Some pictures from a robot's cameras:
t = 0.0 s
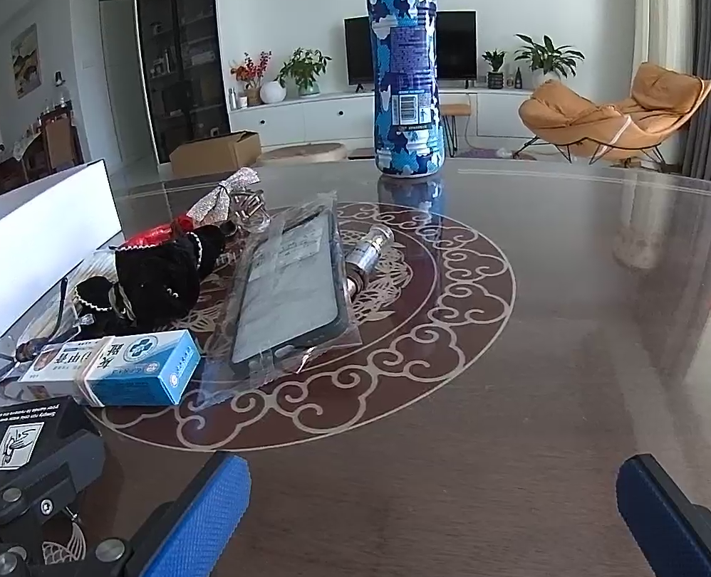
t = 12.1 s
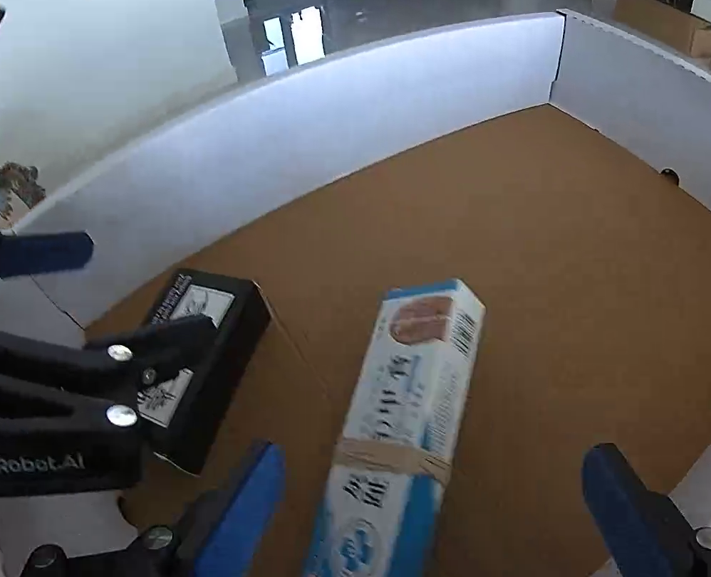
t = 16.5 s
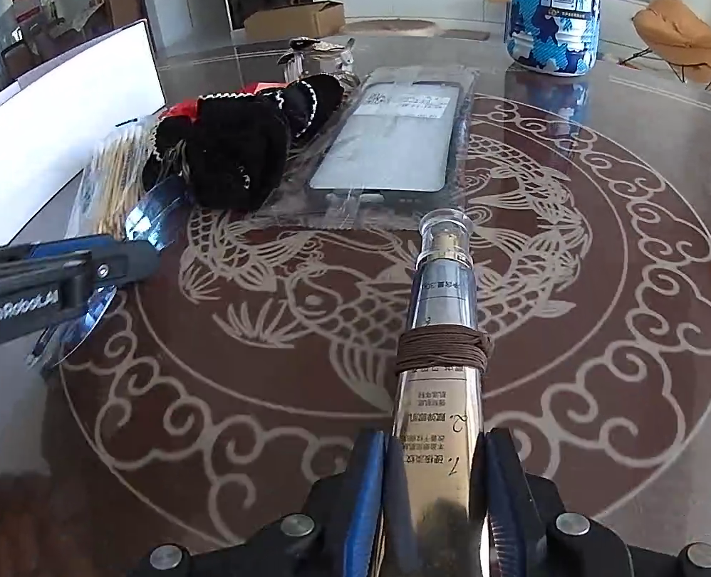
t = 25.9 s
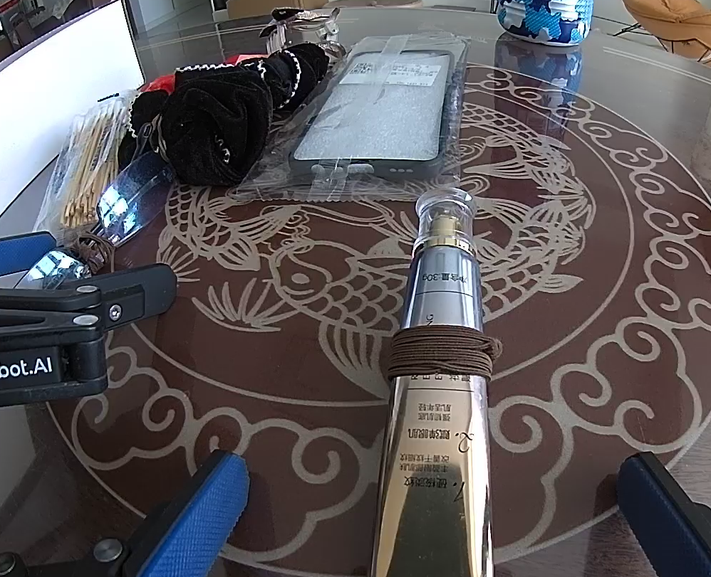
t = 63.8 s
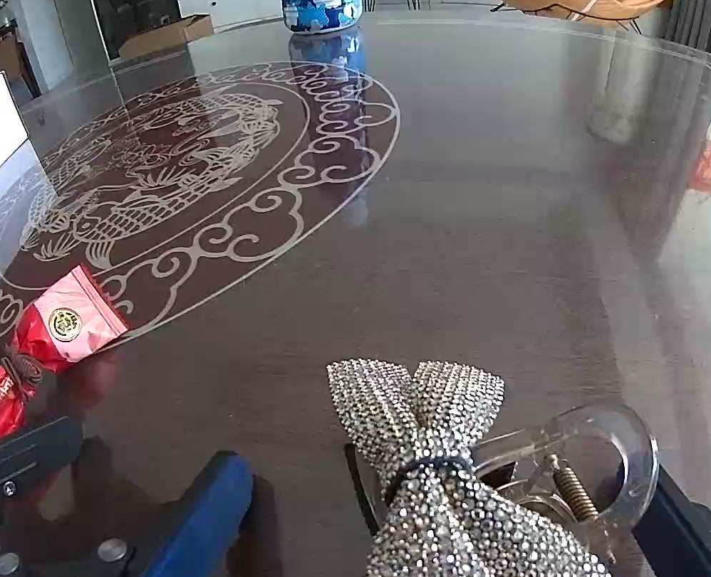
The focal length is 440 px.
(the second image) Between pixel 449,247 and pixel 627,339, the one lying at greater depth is pixel 449,247.
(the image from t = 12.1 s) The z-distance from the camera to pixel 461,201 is 11.0 inches.
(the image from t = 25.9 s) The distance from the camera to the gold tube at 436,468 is 3.5 inches.
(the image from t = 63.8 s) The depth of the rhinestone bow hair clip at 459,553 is 2.1 inches.
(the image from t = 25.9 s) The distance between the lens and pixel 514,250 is 6.0 inches.
